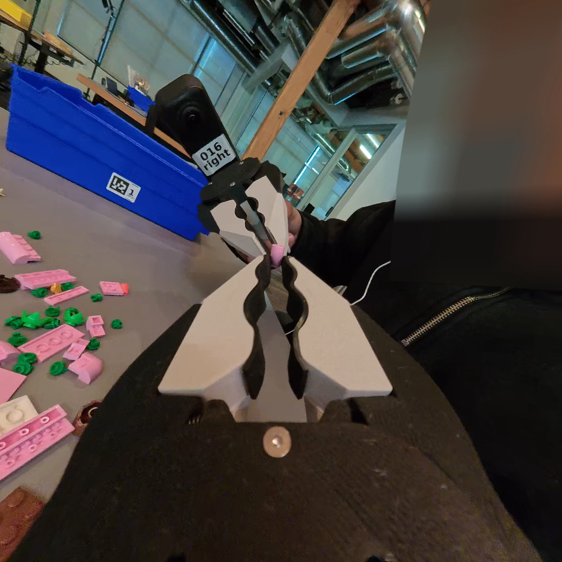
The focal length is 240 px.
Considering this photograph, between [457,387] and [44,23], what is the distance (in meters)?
7.344

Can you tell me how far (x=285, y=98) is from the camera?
2452 mm

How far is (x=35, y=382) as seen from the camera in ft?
0.448

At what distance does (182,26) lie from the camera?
4798 millimetres

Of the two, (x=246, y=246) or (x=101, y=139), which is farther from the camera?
(x=101, y=139)

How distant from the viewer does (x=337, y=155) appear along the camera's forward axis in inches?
152.00

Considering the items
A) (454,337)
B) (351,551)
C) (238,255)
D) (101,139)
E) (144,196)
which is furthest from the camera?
(144,196)

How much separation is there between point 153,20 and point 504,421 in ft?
24.128

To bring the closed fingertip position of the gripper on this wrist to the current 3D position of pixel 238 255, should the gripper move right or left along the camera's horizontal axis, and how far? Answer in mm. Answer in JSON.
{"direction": "left", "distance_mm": 52}

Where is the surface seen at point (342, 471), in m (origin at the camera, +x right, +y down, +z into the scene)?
(0.012, 0.037, 0.046)

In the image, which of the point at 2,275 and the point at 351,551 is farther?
the point at 2,275

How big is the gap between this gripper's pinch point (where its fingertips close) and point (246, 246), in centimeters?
3.8

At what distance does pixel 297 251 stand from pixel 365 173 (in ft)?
10.108

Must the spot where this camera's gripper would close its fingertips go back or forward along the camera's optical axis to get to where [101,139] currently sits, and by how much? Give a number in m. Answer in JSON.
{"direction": "forward", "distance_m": 0.181}

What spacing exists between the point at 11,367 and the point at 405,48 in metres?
3.031

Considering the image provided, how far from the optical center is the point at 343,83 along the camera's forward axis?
3.381 meters

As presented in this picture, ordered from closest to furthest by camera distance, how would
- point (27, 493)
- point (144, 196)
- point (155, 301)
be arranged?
point (27, 493) → point (155, 301) → point (144, 196)

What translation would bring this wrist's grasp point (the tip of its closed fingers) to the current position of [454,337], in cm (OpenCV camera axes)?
(16.8, 6.9, 7.6)

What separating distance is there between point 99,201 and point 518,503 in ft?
1.815

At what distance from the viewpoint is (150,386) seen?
0.065 metres

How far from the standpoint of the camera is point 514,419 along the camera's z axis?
0.180 m

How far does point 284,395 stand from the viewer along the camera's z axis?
10.29 inches

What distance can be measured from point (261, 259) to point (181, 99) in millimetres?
171

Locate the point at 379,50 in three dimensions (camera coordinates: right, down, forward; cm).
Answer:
(91.2, -213.6, 218.3)

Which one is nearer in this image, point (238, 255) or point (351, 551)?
point (351, 551)

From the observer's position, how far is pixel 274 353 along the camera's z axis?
31.6cm

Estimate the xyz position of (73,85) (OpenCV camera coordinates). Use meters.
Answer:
(-3.650, -3.440, 4.139)
